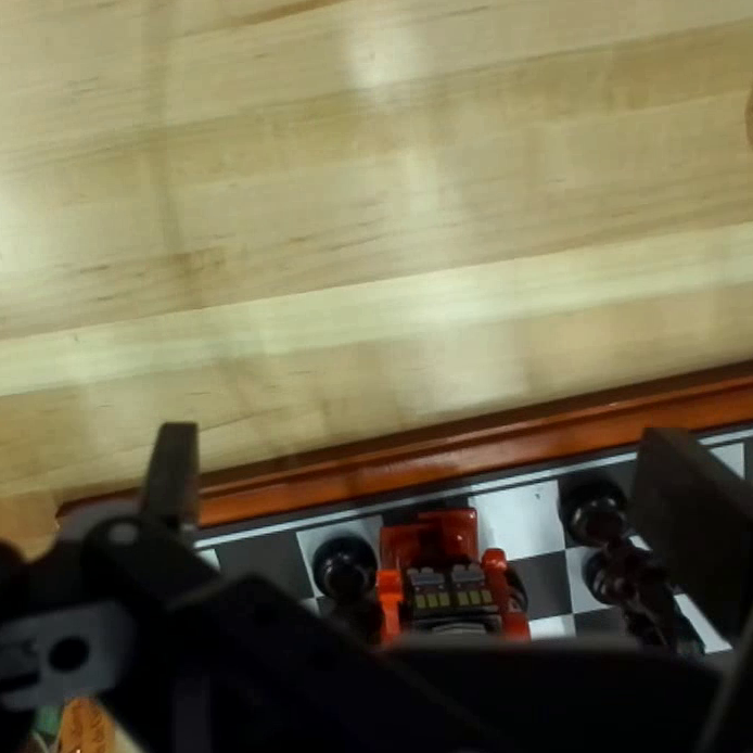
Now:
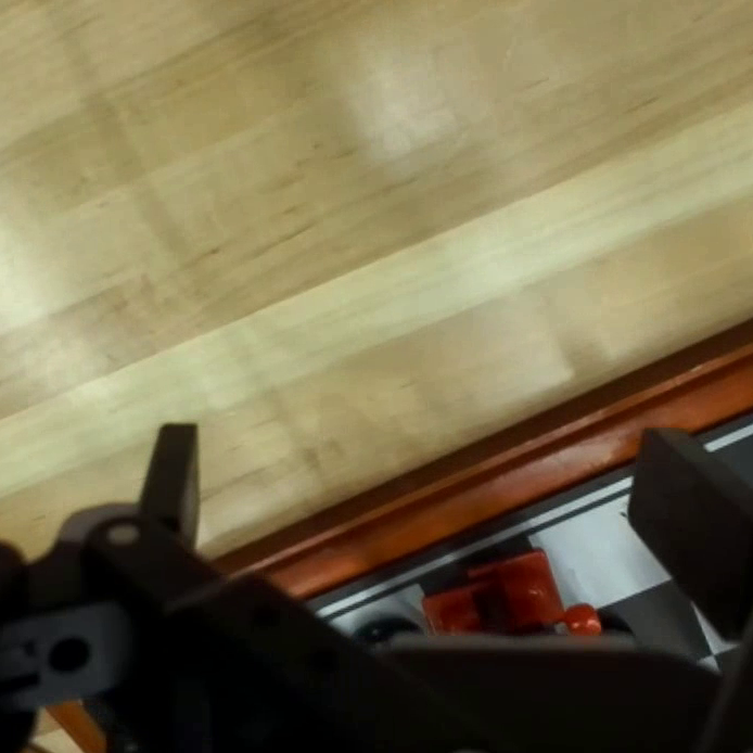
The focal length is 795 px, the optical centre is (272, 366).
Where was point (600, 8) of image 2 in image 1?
[612, 141]
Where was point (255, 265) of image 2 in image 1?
[327, 256]
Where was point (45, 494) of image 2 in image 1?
[118, 388]
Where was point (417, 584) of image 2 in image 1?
[380, 515]
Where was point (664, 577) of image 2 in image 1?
[558, 548]
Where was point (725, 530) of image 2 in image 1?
on the gripper
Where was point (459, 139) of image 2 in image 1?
[494, 205]
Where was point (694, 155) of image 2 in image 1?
[648, 257]
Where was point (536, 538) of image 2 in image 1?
[473, 500]
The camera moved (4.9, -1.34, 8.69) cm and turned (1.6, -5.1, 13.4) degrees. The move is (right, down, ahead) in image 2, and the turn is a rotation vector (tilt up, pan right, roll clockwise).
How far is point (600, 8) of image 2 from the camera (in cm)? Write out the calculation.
Same point in image 1: (612, 141)
Lens distortion: small
Corrected for the turn = (612, 141) rotated by (-1.6, 5.1, -13.4) degrees = (633, 73)
Disparity in y = 73 - 8 = 65 px
Pixels from centre = 73 - 366 = -293 px
Depth = (focal length * move down - pixels from centre * move ahead) / disparity = (795 * (-1.34) - (-293) * 8.69) / 65 = (-1065.3 - (-2546.17)) / 65 = 1480.87 / 65 = 22.8 cm
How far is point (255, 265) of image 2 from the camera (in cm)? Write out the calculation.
Same point in image 1: (327, 256)
Lens distortion: small
Corrected for the turn = (327, 256) rotated by (-1.6, 5.1, -13.4) degrees = (373, 259)
Disparity in x = 373 - 255 = 118 px
Pixels from centre = 373 - 272 = 101 px
Depth = (focal length * move right - pixels from centre * move ahead) / disparity = (795 * 4.9 - 101 * 8.69) / 118 = (3895.5 - 877.69) / 118 = 3017.81 / 118 = 25.6 cm
